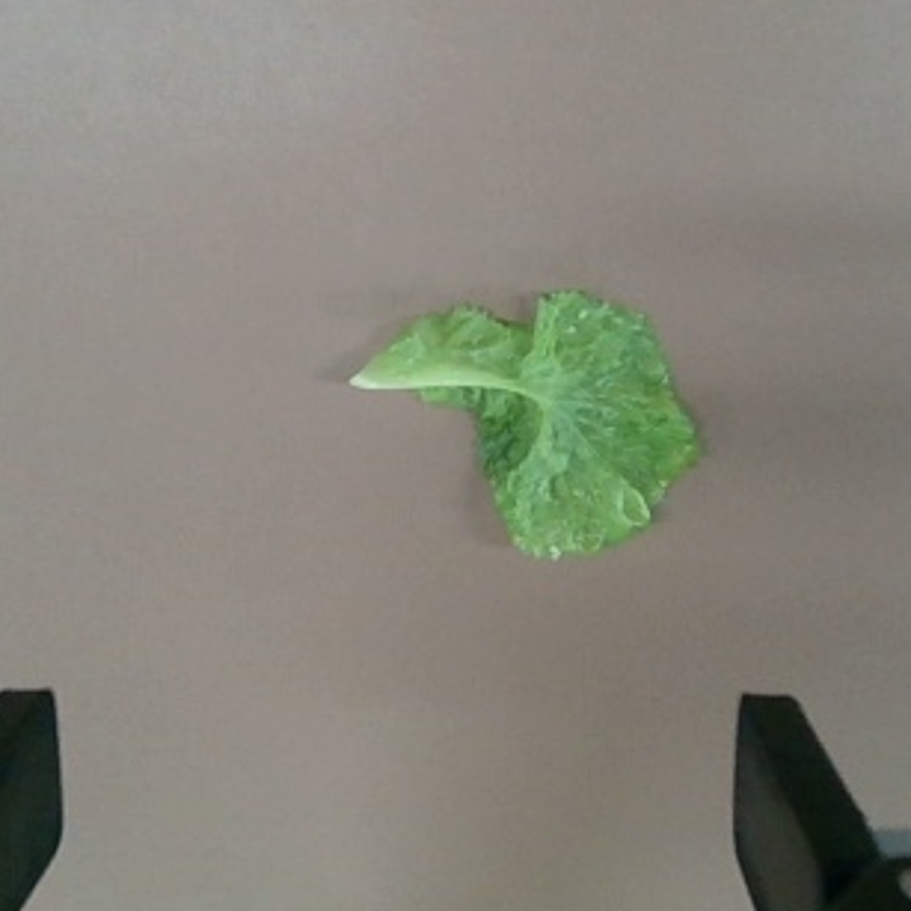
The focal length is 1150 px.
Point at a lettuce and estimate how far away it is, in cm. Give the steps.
Position in the image: (589, 434)
Opposite edges: (455, 306), (654, 506)
Apparent span = sqrt((654 - 455)**2 + (506 - 306)**2) = 282 px
Actual span ~ 14.3 cm
Depth = focal length * actual span / apparent span = 1150 * 14.3 / 282 = 58.3 cm
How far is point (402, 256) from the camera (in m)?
0.575
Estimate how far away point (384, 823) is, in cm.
63.8
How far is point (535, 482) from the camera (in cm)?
57.5
